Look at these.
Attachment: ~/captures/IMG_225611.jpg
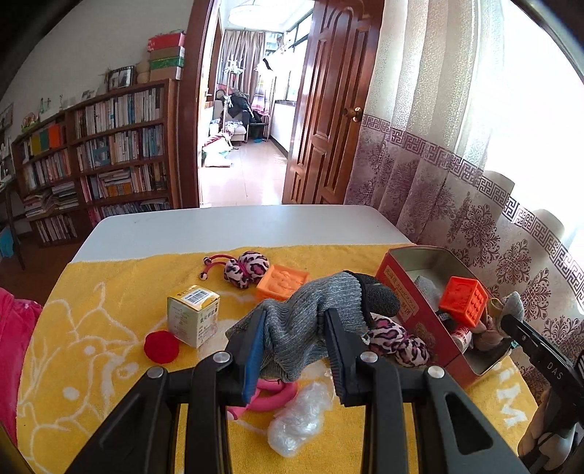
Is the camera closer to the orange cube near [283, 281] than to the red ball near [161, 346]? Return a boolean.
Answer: false
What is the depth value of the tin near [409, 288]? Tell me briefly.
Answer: Around 11.1 inches.
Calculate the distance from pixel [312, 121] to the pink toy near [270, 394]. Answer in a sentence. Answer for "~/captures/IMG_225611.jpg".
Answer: The distance is about 56.2 inches.
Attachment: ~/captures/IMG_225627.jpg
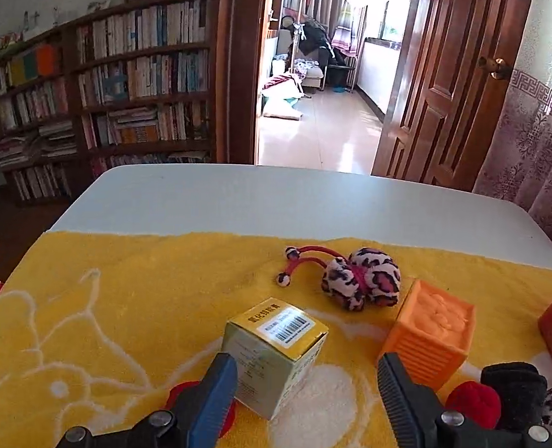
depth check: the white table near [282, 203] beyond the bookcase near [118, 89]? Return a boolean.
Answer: false
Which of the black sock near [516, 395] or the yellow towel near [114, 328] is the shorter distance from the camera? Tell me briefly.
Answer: Looks like the black sock.
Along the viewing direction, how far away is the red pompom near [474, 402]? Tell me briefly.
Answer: Maybe 5.3 inches.
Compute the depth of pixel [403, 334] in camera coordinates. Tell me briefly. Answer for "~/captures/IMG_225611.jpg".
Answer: Estimated at 9.4 inches.
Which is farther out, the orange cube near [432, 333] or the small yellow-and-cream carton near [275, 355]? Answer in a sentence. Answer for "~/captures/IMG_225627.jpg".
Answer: The orange cube is further away.
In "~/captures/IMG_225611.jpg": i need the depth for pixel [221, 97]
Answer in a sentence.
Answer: The depth is 132.9 inches.
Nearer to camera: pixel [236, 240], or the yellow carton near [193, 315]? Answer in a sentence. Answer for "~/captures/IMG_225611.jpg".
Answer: The yellow carton near [193, 315] is closest.
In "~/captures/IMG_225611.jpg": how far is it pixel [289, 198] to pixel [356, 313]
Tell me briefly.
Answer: Best guess: 66.5 inches.
